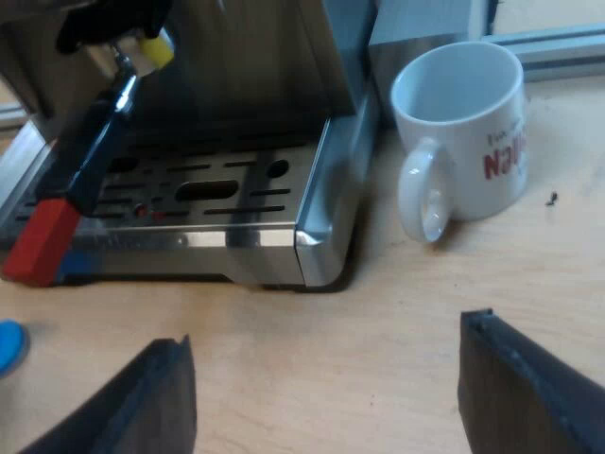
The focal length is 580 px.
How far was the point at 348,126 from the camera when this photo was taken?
17.32 inches

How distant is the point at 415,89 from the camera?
0.401m

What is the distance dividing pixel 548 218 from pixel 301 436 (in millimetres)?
219

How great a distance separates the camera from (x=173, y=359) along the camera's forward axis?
103 millimetres

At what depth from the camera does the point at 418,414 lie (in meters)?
0.339

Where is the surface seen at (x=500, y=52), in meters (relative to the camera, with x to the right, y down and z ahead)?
(0.122, -0.119, 0.375)

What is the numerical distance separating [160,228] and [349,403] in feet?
0.623

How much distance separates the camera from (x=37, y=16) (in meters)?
0.453

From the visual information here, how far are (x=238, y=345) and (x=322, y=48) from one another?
0.220 metres

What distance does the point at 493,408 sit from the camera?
9.9 cm

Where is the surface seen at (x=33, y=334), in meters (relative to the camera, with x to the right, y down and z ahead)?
(-0.232, 0.082, 0.488)

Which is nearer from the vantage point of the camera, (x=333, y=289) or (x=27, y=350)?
(x=333, y=289)

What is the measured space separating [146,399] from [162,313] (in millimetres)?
378

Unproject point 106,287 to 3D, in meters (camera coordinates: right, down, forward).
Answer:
(-0.174, 0.043, 0.494)

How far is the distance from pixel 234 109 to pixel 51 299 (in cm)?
23.1

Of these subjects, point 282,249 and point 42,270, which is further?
point 282,249

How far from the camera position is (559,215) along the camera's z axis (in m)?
0.394

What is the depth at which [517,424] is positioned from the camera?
0.296ft

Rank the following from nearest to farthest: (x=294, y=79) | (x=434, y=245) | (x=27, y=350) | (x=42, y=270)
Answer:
(x=42, y=270), (x=434, y=245), (x=294, y=79), (x=27, y=350)

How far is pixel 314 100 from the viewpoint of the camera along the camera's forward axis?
448 millimetres

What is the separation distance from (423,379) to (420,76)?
0.668 feet

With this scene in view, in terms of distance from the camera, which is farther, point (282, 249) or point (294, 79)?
point (294, 79)

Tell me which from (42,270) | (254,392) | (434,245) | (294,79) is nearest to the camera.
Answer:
(42,270)
